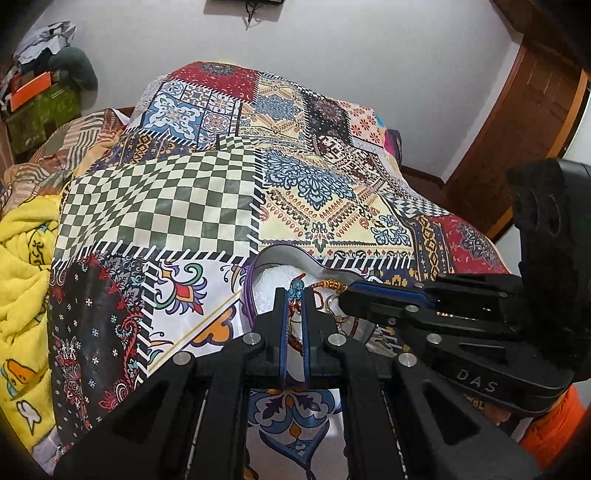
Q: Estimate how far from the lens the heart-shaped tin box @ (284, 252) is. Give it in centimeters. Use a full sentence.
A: In camera coordinates, the heart-shaped tin box @ (284, 252) has a depth of 16.9 cm.
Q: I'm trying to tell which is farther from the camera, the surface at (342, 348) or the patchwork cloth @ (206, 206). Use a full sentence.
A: As for the surface at (342, 348) and the patchwork cloth @ (206, 206), the farther away is the patchwork cloth @ (206, 206).
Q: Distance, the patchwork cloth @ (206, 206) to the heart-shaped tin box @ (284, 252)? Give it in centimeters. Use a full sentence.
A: From the patchwork cloth @ (206, 206) to the heart-shaped tin box @ (284, 252) it is 8.3 cm.
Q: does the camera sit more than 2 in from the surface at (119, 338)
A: yep
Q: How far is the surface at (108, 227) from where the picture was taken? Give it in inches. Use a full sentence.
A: The surface at (108, 227) lies at roughly 5.6 in from the camera.
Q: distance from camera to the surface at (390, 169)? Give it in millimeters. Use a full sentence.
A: The surface at (390, 169) appears at a camera distance of 583 mm.
